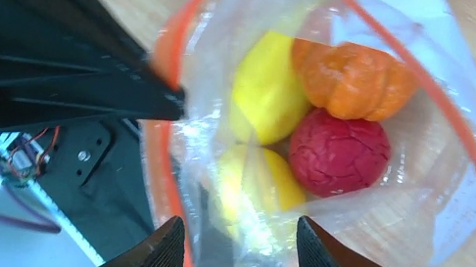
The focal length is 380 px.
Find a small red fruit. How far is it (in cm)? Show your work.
Pixel: (338, 152)
Endpoints: (289, 144), (384, 168)
Span in pixels = sqrt((384 - 289)^2 + (168 - 144)^2) = 98 px
Physical span ≈ 6.5 cm
Depth = focal length * physical span / span in pixels = 380 * 6.5 / 98 = 25.2 cm
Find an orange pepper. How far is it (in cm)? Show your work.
Pixel: (356, 76)
Endpoints: (296, 77), (417, 86)
Span in pixels = sqrt((417 - 296)^2 + (86 - 77)^2) = 121 px
Physical span ≈ 7.6 cm
Depth = focal length * physical span / span in pixels = 380 * 7.6 / 121 = 23.9 cm
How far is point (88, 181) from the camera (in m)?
0.385
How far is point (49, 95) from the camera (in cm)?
14.6
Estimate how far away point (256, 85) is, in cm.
26.2
